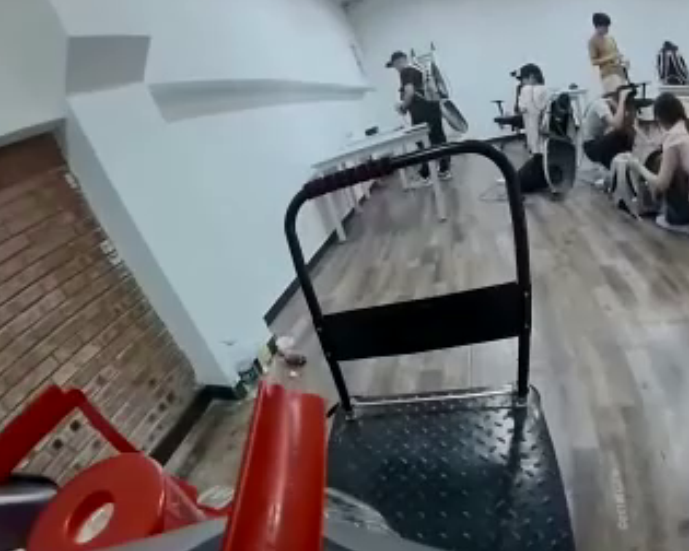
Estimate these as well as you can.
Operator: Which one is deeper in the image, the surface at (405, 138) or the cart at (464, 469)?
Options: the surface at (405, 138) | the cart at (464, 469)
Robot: the surface at (405, 138)
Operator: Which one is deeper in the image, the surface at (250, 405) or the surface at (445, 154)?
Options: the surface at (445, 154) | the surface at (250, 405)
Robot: the surface at (250, 405)
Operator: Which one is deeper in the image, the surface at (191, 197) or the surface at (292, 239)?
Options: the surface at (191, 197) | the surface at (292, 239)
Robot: the surface at (191, 197)
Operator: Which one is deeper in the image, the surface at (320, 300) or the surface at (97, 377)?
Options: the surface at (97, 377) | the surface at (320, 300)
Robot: the surface at (320, 300)
